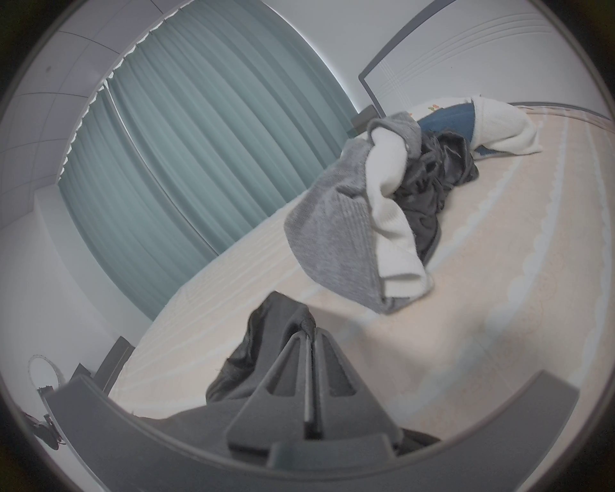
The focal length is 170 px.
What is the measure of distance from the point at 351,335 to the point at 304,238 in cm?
12.7

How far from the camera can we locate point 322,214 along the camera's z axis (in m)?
0.18

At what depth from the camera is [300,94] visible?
3.436 feet

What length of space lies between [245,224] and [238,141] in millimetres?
684

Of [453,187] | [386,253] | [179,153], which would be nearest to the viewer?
[386,253]

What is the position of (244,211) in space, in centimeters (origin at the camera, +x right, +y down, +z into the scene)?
(-52.7, -28.7, 133.0)

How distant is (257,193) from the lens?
1.29 meters

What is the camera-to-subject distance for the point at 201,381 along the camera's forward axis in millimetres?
174

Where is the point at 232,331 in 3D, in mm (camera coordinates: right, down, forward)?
(-120, 138, 237)

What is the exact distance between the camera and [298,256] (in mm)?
214

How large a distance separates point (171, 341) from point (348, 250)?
55.2 cm

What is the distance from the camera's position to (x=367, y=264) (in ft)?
0.39

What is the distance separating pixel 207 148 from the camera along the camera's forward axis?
1.08 m

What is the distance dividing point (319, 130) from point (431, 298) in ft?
4.78

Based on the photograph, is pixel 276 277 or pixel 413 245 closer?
pixel 413 245

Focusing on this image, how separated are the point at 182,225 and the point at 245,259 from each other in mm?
1215

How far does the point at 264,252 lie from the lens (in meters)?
0.46

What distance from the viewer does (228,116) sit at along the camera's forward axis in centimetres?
101.5

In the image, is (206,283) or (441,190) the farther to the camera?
(206,283)

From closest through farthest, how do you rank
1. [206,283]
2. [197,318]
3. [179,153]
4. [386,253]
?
[386,253]
[197,318]
[206,283]
[179,153]

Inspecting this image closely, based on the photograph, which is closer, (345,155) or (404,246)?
(404,246)

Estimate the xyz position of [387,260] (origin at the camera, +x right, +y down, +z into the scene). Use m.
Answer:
(0.058, 0.011, 0.112)

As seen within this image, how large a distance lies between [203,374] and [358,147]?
36.8 cm
